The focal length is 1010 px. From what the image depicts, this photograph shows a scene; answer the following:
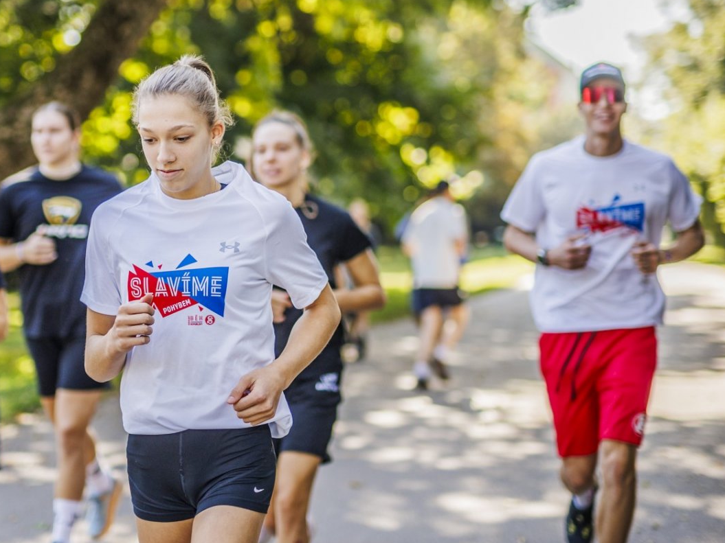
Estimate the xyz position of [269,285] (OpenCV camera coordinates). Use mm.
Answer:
(-279, 43, 3011)

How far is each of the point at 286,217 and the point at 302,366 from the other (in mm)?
447

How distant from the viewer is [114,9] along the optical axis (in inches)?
435

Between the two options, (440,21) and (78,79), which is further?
(440,21)

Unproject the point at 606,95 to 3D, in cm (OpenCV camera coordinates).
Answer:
(111, -81, 483)

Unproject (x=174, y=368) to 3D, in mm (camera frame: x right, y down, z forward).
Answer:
(-550, 284, 2919)

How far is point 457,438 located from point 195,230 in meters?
6.13

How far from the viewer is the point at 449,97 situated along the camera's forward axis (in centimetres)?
2120

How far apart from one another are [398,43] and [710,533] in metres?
15.7

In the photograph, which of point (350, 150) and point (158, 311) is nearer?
point (158, 311)

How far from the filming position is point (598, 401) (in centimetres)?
490

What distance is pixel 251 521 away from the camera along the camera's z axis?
9.42 feet

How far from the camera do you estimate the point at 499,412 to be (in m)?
9.94

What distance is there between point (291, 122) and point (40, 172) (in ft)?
5.59

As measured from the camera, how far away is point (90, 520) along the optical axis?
18.7 ft

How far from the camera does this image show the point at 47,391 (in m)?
5.65

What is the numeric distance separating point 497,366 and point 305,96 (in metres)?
8.72

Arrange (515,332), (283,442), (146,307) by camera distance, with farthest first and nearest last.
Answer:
(515,332), (283,442), (146,307)

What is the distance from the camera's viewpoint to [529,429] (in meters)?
9.14

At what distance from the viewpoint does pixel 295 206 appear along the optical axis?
4712mm

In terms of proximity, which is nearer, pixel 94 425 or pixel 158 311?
pixel 158 311

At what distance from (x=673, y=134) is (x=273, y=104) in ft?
78.1

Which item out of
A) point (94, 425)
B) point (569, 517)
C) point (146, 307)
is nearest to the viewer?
point (146, 307)
